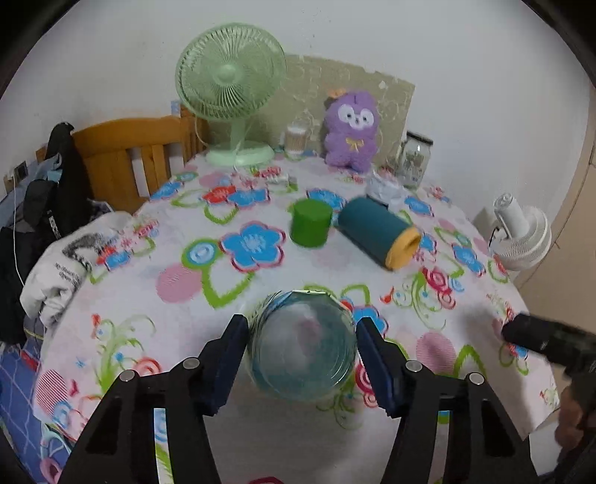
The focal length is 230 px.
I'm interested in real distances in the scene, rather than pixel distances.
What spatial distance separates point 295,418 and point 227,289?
0.144 meters

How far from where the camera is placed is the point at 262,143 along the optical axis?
55.0 centimetres

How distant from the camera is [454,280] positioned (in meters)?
0.285

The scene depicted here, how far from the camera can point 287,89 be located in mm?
485

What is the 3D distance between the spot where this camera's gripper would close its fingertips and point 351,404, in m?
0.099

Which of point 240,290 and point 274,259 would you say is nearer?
point 240,290

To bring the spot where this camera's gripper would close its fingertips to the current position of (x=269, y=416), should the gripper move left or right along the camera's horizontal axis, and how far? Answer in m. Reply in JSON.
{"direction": "left", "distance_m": 0.023}

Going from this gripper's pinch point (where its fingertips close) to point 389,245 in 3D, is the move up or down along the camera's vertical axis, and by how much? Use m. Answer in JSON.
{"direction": "up", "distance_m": 0.052}

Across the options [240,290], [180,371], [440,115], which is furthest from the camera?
[440,115]

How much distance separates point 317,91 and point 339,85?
0.203ft

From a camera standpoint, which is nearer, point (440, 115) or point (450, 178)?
point (440, 115)

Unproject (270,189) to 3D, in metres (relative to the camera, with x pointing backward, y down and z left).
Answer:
(-0.402, -0.127, 0.053)

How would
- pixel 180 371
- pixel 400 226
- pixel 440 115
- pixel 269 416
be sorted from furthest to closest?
pixel 440 115 → pixel 400 226 → pixel 269 416 → pixel 180 371

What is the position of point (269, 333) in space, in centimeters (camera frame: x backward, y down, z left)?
(-10.1, 3.4, 1.4)

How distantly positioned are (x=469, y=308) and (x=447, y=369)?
0.113m

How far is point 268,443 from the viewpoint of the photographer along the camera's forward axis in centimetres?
12.9

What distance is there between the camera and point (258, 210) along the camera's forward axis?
34.5 centimetres

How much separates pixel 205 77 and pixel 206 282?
37.0cm

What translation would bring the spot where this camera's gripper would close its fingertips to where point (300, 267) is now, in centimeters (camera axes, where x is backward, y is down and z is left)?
(-13.7, -2.5, 0.0)

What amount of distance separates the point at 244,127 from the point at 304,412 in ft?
1.816

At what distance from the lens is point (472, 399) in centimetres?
5.1

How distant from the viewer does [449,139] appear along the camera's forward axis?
537 mm

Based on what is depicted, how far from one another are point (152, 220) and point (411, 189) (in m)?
0.569

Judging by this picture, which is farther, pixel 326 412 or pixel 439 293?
pixel 439 293

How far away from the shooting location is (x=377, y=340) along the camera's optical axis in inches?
3.73

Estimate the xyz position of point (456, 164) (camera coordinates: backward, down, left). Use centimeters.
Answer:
(-59.2, -32.0, -52.6)

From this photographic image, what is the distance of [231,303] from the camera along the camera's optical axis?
21.9 cm
